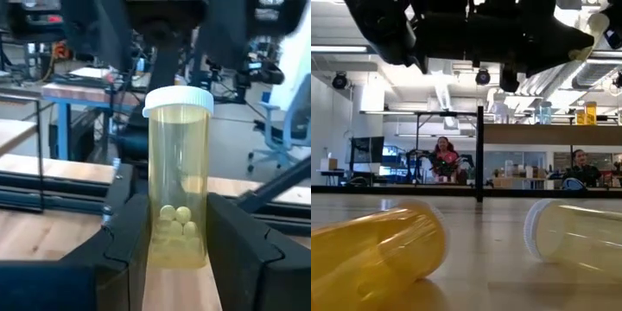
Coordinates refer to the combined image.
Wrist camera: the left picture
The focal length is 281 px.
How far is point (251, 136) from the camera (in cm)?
365.7
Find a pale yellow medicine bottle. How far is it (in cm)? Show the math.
Pixel: (179, 164)
Edges: (173, 268), (178, 85)
Size in the image = sqrt((178 - 173)^2 + (268 - 85)^2) = 183 px
Actual size: about 6.7 cm
Distance = focal length * actual size / size in the image = 281 * 6.7 / 183 = 10.3 cm
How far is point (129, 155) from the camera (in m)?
0.42
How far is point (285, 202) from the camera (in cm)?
49.4
